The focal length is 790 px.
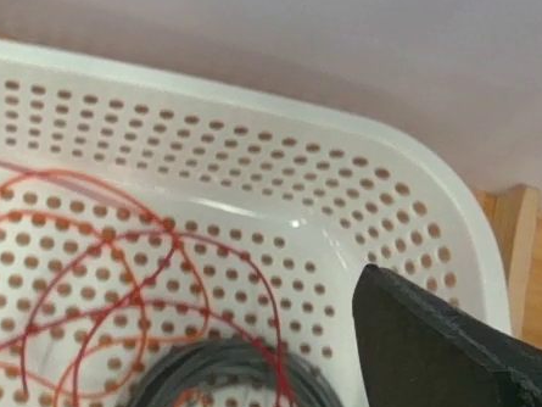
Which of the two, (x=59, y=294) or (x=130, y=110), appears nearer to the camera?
(x=130, y=110)

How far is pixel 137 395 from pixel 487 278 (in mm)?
163

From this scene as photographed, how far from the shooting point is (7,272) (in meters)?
0.363

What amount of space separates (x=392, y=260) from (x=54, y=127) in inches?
6.88

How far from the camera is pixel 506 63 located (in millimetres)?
349

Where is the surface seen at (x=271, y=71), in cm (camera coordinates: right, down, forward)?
(-0.2, -6.4, 38.9)

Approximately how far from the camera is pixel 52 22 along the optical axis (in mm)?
379

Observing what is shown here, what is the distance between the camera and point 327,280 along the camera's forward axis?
1.371 feet

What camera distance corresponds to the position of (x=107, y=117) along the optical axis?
1.148 ft

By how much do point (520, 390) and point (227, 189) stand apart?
1.032ft

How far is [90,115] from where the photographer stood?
348 millimetres

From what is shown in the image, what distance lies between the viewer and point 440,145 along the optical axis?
1.416ft

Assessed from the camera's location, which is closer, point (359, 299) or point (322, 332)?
point (359, 299)

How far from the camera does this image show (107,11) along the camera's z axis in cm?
36.3

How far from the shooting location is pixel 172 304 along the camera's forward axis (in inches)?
15.22

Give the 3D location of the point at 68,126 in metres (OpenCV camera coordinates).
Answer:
(-0.094, -0.036, 0.356)

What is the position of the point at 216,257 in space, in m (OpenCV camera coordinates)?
(-0.029, 0.027, 0.401)

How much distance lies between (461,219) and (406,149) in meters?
0.038

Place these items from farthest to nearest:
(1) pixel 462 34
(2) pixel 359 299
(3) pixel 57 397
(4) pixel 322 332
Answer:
(4) pixel 322 332, (3) pixel 57 397, (1) pixel 462 34, (2) pixel 359 299

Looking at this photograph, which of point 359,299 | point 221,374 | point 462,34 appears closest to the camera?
point 359,299

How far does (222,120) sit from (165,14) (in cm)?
5.6

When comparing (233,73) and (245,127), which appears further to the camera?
(233,73)

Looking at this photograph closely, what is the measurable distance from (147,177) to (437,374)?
0.965ft
